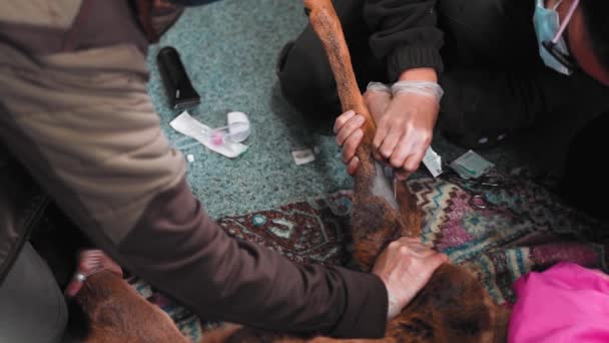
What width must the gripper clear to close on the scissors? 0.06 metres
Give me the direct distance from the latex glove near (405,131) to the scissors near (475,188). 0.28 metres
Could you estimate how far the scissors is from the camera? 1.60 metres
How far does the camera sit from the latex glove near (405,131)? 1.40 metres
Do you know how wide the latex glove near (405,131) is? 0.10 metres
